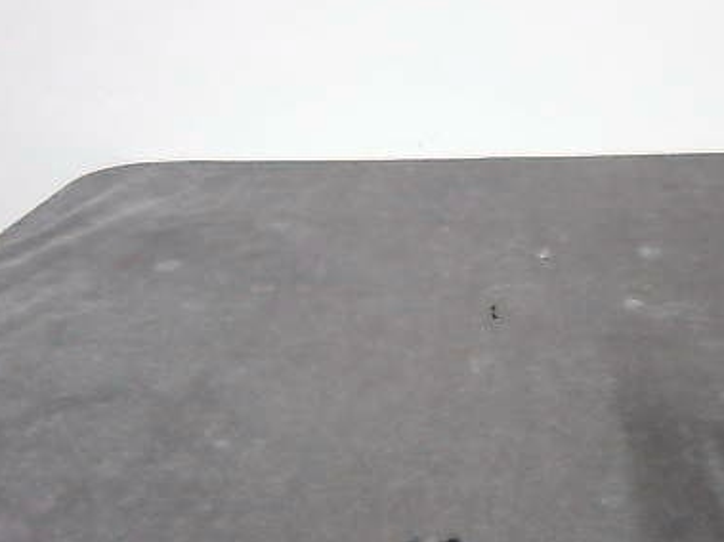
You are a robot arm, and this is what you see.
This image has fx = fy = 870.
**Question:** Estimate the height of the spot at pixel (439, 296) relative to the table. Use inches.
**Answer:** about 0 inches

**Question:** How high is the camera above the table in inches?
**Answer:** about 9 inches

